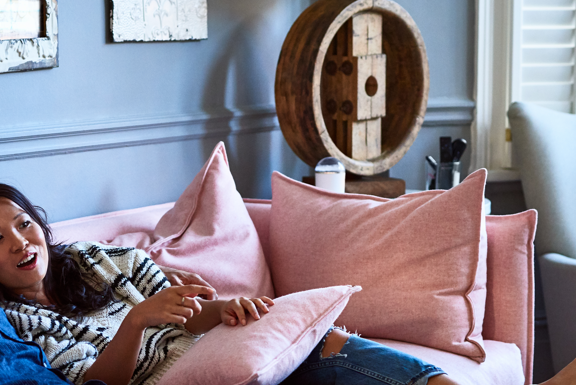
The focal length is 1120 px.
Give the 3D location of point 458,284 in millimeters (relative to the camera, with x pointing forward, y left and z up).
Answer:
(2673, -396, -215)

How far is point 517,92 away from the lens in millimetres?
3961

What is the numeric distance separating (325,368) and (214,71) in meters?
1.32

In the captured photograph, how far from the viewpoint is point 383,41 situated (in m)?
3.60

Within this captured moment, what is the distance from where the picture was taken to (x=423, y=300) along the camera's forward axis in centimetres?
265

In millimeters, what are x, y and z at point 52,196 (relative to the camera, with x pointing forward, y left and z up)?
(2864, 609, -9)

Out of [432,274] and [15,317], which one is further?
[432,274]

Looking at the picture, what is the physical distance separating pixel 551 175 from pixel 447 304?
1.01m

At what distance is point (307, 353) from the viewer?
2.23 metres

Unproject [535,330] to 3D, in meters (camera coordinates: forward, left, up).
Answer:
(4.03, -0.87, -0.49)

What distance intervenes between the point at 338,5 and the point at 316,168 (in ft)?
1.58

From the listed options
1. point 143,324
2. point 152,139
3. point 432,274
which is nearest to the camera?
point 143,324

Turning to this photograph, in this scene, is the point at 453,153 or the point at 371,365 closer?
the point at 371,365

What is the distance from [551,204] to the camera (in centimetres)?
350

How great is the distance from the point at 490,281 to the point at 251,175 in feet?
3.34

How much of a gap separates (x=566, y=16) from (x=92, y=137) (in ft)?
6.09

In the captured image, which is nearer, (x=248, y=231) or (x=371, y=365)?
(x=371, y=365)

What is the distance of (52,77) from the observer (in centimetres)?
286

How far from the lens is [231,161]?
138 inches

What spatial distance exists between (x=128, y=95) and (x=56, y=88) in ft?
0.93

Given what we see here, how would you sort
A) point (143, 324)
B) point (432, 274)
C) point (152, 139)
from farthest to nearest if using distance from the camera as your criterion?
1. point (152, 139)
2. point (432, 274)
3. point (143, 324)

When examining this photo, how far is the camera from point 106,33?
303 cm

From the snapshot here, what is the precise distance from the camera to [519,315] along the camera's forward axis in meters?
2.80
